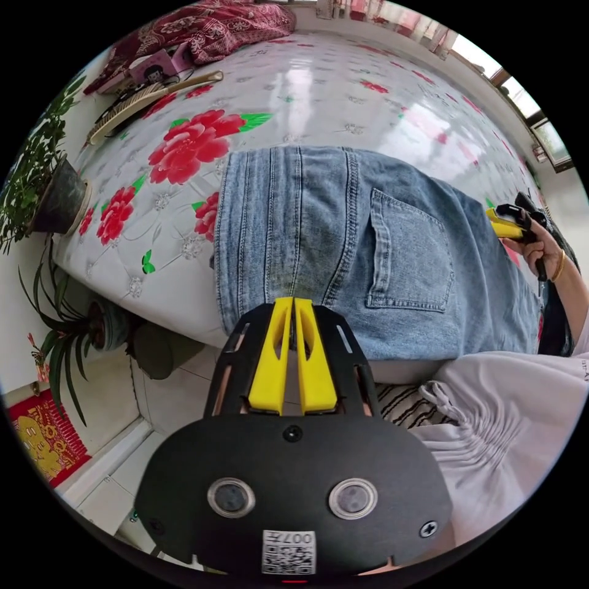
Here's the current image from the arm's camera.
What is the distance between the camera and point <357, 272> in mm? 136
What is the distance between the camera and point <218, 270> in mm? 124
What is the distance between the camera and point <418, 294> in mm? 138
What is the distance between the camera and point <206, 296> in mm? 168
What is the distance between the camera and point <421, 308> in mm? 139
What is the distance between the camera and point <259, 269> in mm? 128
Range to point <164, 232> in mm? 169
